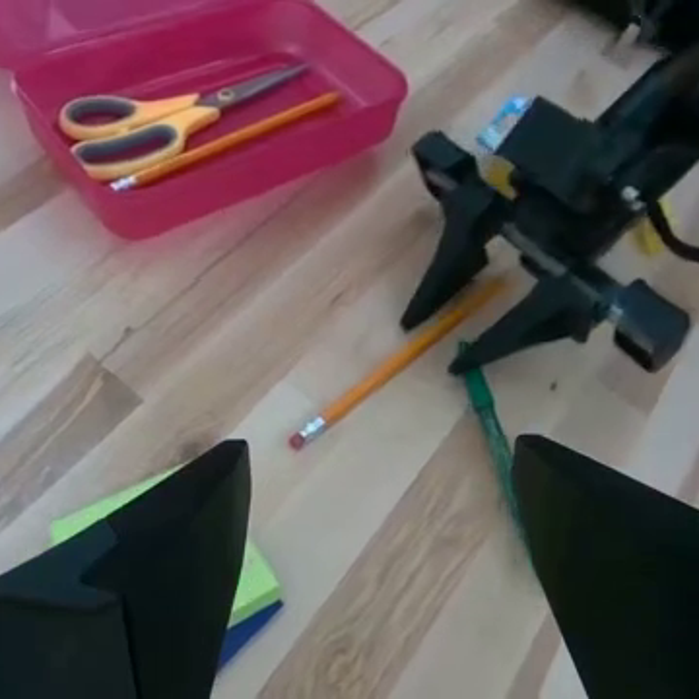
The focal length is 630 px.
Compute the distance along the gripper's forward axis from the finger tips to the orange pencil located at (476, 299). Report lengths in centimetres.
Still 29.1 cm.
camera to the yellow-handled scissors located at (148, 127) distance pls
Report lengths in centimetres.
About 39.7 cm.
on the wrist cam picture how far up or down is the yellow-handled scissors located at (148, 127) from where the fingers aim
Report lengths in centimetres.
5.7 cm up relative to the gripper axis.
Is the orange pencil located at (476, 299) located at the right of the gripper, in this picture?
yes
The yellow-handled scissors located at (148, 127), left or right of the fingertips, and how much? Report lengths in centimetres.
For the yellow-handled scissors located at (148, 127): 12.1 cm left.
